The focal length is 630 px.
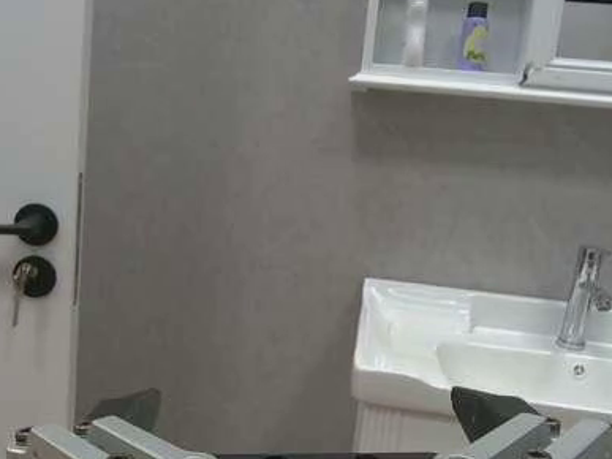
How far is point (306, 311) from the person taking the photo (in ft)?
3.680

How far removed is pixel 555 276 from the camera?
41.81 inches

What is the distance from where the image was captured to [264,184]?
110.3 centimetres

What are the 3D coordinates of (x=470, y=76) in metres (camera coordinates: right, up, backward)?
(0.244, 0.227, -0.951)

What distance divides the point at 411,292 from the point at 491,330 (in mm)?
142

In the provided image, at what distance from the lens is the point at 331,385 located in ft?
3.607

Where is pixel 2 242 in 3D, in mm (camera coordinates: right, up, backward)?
(-195, -9, -391)

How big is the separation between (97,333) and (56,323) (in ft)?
2.562

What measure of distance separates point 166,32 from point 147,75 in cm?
8.1

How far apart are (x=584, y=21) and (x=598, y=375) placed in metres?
0.529

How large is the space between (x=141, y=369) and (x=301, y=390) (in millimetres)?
309

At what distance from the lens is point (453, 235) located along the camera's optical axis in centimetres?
107.8

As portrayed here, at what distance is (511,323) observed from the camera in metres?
1.048

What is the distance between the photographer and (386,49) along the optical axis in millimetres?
1008

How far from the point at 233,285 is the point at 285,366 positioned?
0.176m

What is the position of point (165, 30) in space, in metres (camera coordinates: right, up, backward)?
(-0.246, 0.346, -1.091)

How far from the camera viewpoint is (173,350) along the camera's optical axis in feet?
3.810

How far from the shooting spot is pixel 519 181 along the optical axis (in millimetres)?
1056
